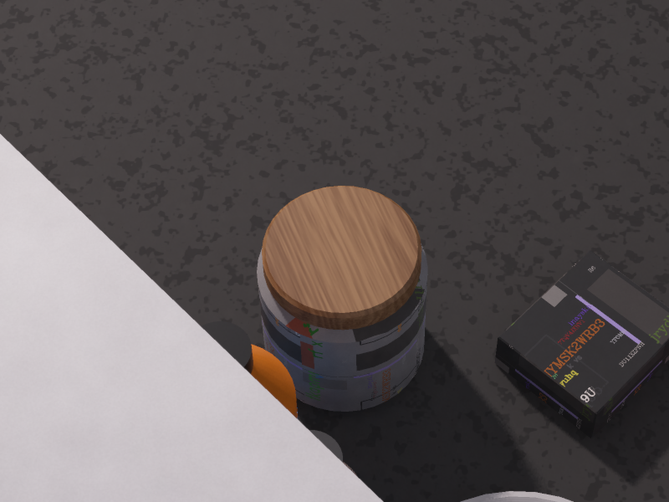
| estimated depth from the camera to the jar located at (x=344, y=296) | 828 mm. |
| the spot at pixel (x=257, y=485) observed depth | 523 mm. |
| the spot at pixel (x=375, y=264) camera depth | 839 mm. |
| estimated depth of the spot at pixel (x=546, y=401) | 900 mm. |
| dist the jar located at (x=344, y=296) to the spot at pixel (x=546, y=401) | 145 mm. |
